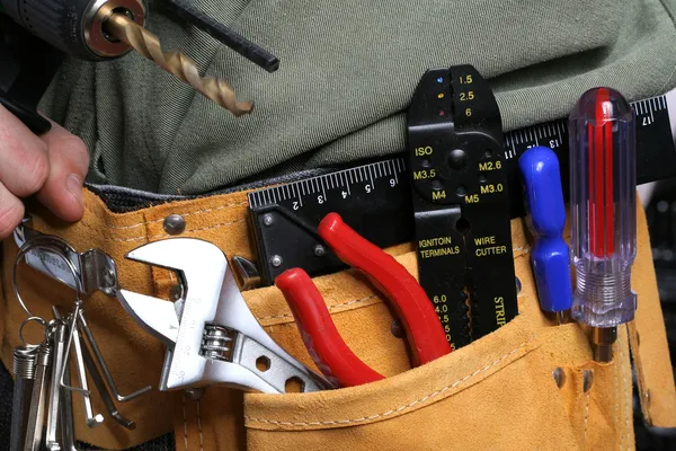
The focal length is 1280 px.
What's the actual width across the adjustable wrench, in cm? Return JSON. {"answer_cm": 4.8}
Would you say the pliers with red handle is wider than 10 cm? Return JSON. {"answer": false}
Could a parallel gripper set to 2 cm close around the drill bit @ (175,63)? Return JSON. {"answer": true}
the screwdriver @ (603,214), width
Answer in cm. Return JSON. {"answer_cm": 2.5}
